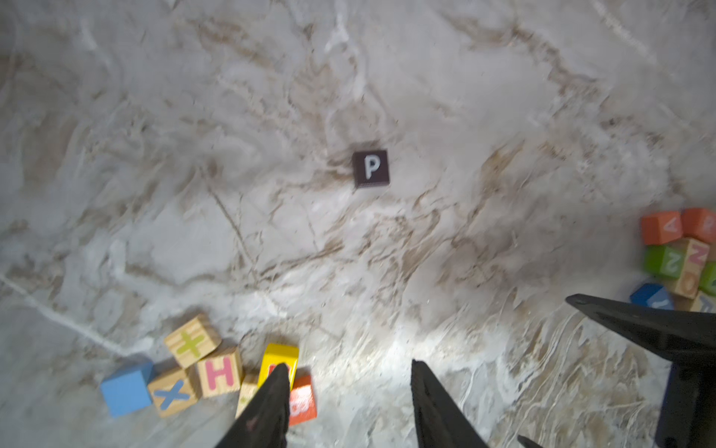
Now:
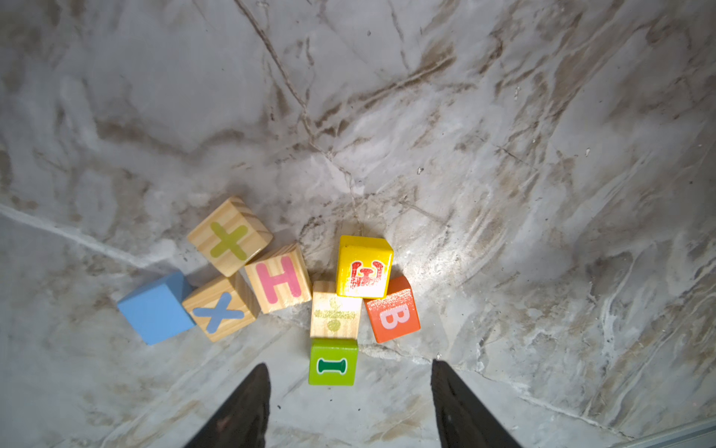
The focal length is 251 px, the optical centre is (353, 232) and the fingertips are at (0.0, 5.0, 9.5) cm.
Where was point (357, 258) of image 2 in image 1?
[273, 362]
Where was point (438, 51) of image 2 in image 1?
[334, 242]
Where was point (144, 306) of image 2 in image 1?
[119, 385]
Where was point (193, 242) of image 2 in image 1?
[167, 343]
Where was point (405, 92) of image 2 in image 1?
[315, 261]
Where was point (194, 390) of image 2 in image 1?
out of view
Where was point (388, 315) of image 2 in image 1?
[293, 404]
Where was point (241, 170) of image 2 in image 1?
[209, 297]
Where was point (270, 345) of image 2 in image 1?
[205, 424]
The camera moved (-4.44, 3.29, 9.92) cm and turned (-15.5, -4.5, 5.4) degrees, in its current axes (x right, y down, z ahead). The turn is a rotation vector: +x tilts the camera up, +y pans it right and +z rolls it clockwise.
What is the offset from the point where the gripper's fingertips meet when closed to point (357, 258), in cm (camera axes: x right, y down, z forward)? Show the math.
Match in image 1: (273, 362)
Lens distortion: small
Corrected for the turn = (273, 362) rotated by (15.5, 4.5, -5.4) degrees = (309, 288)
Disparity in x = 309 − 357 = -48 px
Pixels from centre = 309 − 353 = -44 px
Depth = (focal length × move right − pixels from centre × move ahead) / disparity = (251 × (-4.44) − (-44) × 9.92) / (-48) = (-1114.44 − (-436.48)) / (-48) = -677.96 / (-48) = 14.1 cm
Right of the camera ≈ 0.2 cm
Down from the camera ≈ 1.3 cm
Offset = (right, down, depth) − fingertips = (0.2, 1.3, 14.1) − (0.0, 5.0, 9.5) = (0.2, -3.7, 4.6) cm
Between the fingers? no
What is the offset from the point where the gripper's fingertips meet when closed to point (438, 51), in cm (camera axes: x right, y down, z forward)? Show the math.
Match in image 1: (334, 242)
Lens distortion: small, but non-square pixels can throw off triangulation
Depth by eye ≈ 12.8 cm
Right of the camera ≈ 4.4 cm
Down from the camera ≈ -8.7 cm
Offset = (right, down, depth) − fingertips = (4.4, -8.7, 12.8) − (0.0, 5.0, 9.5) = (4.4, -13.7, 3.3) cm
Between the fingers? no
